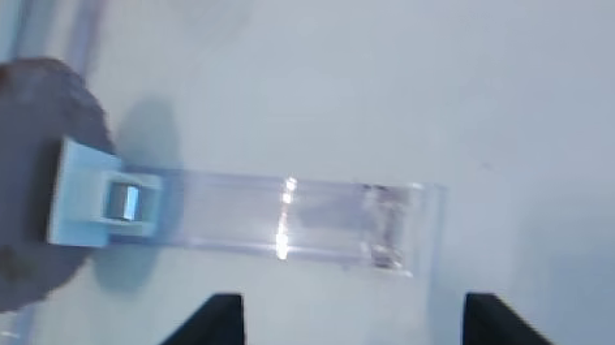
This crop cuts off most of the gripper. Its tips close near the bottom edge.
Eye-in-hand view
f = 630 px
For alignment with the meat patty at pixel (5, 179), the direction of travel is left.
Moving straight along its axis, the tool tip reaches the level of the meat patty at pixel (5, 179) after 0.087m.
